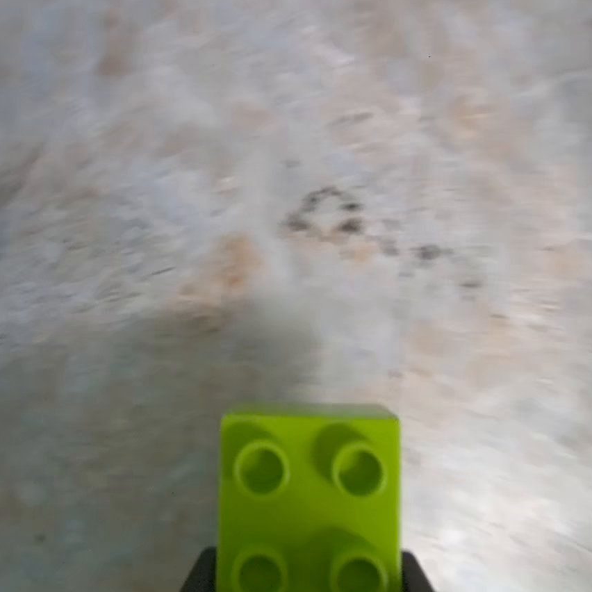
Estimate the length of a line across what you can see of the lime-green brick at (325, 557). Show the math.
True size ≈ 3.1 cm
Edge pixels: (217, 557), (399, 557)
Size in the image = 399 - 217 = 182 px
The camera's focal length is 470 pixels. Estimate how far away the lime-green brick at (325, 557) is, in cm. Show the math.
Distance from the camera = focal length · true size / size in the image = 470 · 3.1 / 182 = 8.0 cm
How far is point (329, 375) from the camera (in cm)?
12.2
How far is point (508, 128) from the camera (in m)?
0.136
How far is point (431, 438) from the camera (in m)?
0.125
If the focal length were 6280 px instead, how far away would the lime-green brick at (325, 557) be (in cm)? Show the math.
Distance from the camera = focal length · true size / size in the image = 6280 · 3.1 / 182 = 107.0 cm
